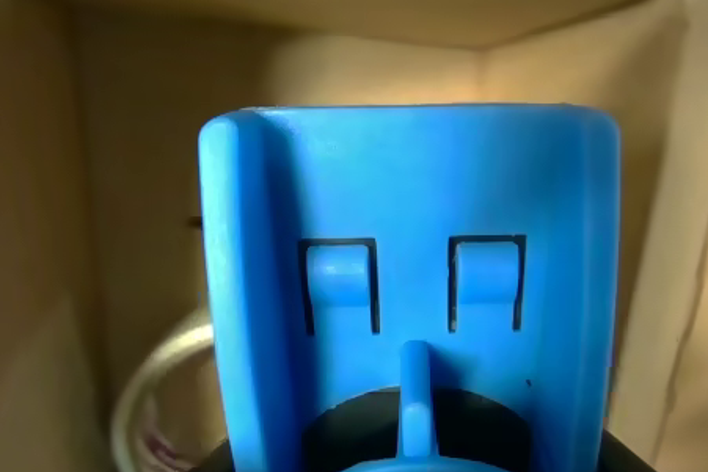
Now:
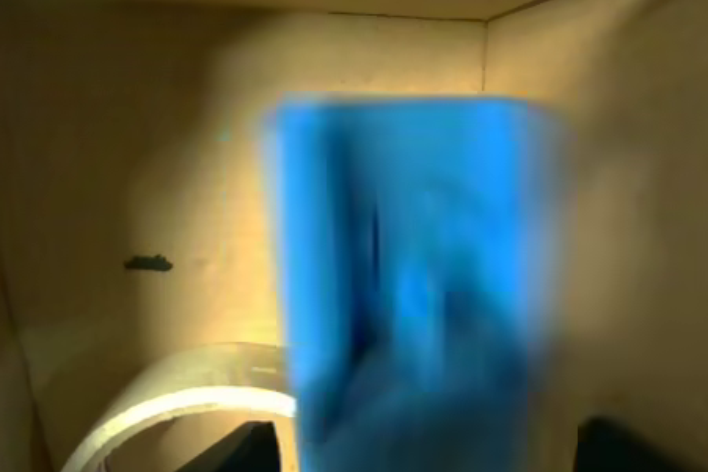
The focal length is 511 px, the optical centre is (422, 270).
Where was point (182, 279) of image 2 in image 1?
hidden
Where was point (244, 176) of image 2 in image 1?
hidden
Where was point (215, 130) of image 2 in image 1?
hidden
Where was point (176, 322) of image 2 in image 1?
hidden
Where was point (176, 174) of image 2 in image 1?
hidden
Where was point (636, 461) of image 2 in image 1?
on the gripper
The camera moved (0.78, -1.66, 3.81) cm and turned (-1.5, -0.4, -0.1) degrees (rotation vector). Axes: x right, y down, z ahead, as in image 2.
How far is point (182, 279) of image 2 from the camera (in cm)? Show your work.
Same point in image 1: hidden, so can't triangulate
Estimated depth ≈ 14.3 cm
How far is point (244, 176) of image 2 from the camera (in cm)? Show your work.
Same point in image 1: hidden, so can't triangulate
Estimated depth ≈ 13.7 cm
